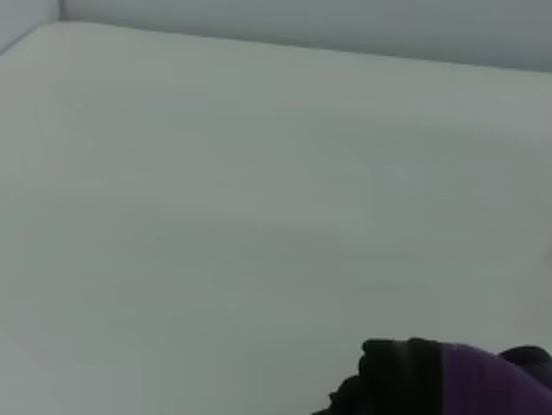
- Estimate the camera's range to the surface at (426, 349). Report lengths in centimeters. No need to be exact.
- 39 centimeters
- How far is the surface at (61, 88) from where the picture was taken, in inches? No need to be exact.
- 28 inches
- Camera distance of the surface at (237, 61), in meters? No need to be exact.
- 0.76 meters
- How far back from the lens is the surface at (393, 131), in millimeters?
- 674 millimeters
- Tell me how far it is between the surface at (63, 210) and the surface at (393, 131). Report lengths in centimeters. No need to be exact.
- 19 centimeters
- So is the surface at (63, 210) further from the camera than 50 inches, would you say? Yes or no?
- no
